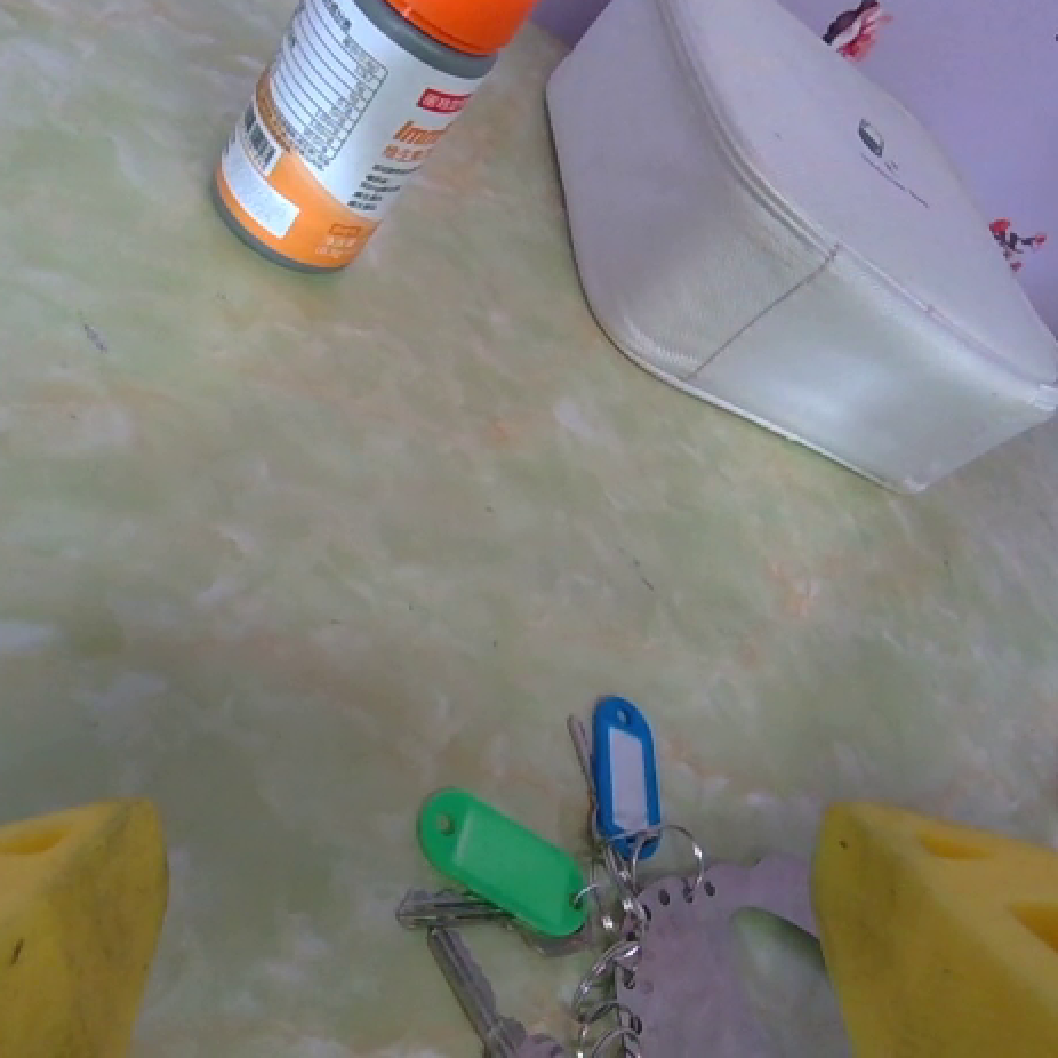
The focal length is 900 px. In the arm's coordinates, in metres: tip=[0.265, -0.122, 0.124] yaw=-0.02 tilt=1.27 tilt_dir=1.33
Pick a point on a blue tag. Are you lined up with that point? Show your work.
Blue tag: at (627, 794)
Spot straight below the gripper: (143, 976)
Gap right in the image ≈ 0.120 m
Gap up in the image ≈ 0.062 m
Image right, in the arm's axes = (cos(yaw), sin(yaw)) = (cos(-0.02), sin(-0.02)) = (1.000, -0.020)
Image up, in the arm's axes = (-sin(yaw), cos(yaw)) = (0.020, 1.000)
Move = gap right × image right + gap up × image up = 0.120 × (1.000, -0.020) + 0.062 × (0.020, 1.000) = (0.121, 0.060) m
Target = tip + move = (0.265, -0.122) + (0.121, 0.060) = (0.386, -0.062) m
Length of the move = √(0.121² + 0.060²) = 0.135 m
Lined up (within 0.02 m)? 0.135 ≥ 0.02, so no
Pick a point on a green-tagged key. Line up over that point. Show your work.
Green-tagged key: at (490, 853)
Spot straight below the gripper: (143, 976)
Gap right in the image ≈ 0.073 m
Gap up in the image ≈ 0.036 m
Image right, in the arm's axes = (cos(yaw), sin(yaw)) = (cos(-0.02), sin(-0.02)) = (1.000, -0.020)
Image up, in the arm's axes = (-sin(yaw), cos(yaw)) = (0.020, 1.000)
Move = gap right × image right + gap up × image up = 0.073 × (1.000, -0.020) + 0.036 × (0.020, 1.000) = (0.074, 0.035) m
Target = tip + move = (0.265, -0.122) + (0.074, 0.035) = (0.339, -0.087) m
Length of the move = √(0.074² + 0.035²) = 0.082 m
Lined up already (within 0.02 m)? 0.082 ≥ 0.02, so no
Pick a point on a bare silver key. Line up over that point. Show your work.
Bare silver key: at (460, 965)
Spot straight below the gripper: (143, 976)
Gap right in the image ≈ 0.070 m
Gap up in the image ≈ 0.012 m
Image right, in the arm's axes = (cos(yaw), sin(yaw)) = (cos(-0.02), sin(-0.02)) = (1.000, -0.020)
Image up, in the arm's axes = (-sin(yaw), cos(yaw)) = (0.020, 1.000)
Move = gap right × image right + gap up × image up = 0.070 × (1.000, -0.020) + 0.012 × (0.020, 1.000) = (0.070, 0.011) m
Target = tip + move = (0.265, -0.122) + (0.070, 0.011) = (0.335, -0.111) m
Length of the move = √(0.070² + 0.011²) = 0.071 m
Lined up already (within 0.02 m)? 0.071 ≥ 0.02, so no
